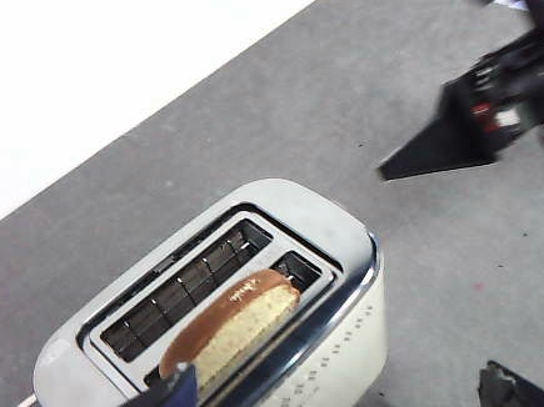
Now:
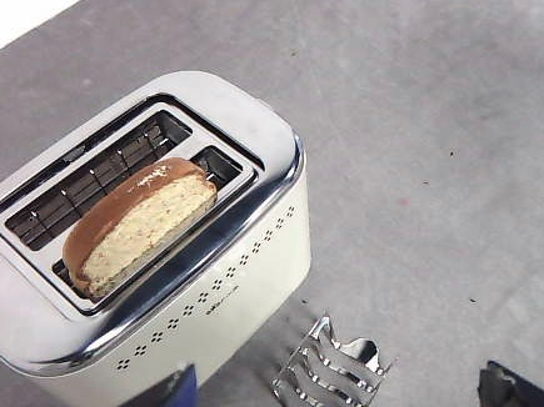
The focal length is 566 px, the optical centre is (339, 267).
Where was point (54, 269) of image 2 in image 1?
[146, 380]
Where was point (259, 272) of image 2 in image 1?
[339, 371]
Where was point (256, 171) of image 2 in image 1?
[335, 274]
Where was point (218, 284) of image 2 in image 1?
[300, 388]
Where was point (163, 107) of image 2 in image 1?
[245, 216]
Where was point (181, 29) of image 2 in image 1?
[255, 128]
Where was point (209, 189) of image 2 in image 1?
[293, 295]
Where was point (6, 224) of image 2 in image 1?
[101, 336]
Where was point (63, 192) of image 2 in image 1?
[153, 301]
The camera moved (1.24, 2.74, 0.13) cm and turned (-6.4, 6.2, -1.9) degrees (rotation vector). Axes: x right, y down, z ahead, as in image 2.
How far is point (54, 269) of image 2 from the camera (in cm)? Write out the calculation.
Same point in image 1: (146, 380)
Lens distortion: small
Without the rotation = (146, 380) rotated by (6.4, -6.2, 1.9) degrees = (76, 311)
Parallax in y = 311 - 269 = 42 px
Pixels from centre = 311 - 267 = 44 px
Depth = (focal length * move down - pixels from centre * move ahead) / parallax = (566 * 2.74 - 44 * 0.13) / 42 = (1550.84 - 5.72) / 42 = 1545.12 / 42 = 36.8 cm
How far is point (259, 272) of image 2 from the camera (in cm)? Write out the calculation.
Same point in image 1: (339, 371)
Lens distortion: small
Without the rotation = (339, 371) rotated by (6.4, -6.2, 1.9) degrees = (276, 306)
Parallax in y = 306 - 272 = 34 px
Pixels from centre = 306 - 267 = 39 px
Depth = (focal length * move down - pixels from centre * move ahead) / parallax = (566 * 2.74 - 39 * 0.13) / 34 = (1550.84 - 5.07) / 34 = 1545.77 / 34 = 45.5 cm
